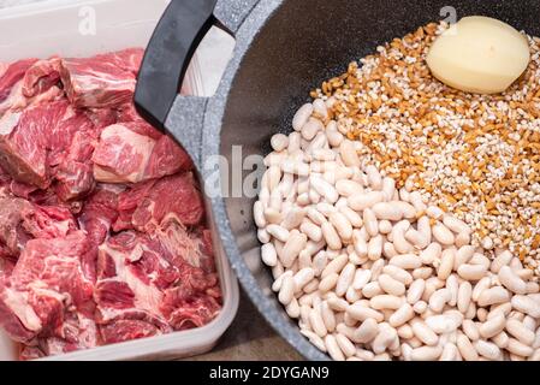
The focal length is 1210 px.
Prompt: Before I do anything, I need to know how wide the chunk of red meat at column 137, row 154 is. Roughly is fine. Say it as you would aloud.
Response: Four centimetres

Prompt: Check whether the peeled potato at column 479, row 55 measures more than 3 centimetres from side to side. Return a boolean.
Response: True

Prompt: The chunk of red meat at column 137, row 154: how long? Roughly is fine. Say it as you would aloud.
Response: Six centimetres

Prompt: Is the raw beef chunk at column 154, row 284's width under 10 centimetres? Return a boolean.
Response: True

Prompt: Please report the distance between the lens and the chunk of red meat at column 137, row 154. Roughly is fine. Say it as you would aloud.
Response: Seventy-four centimetres

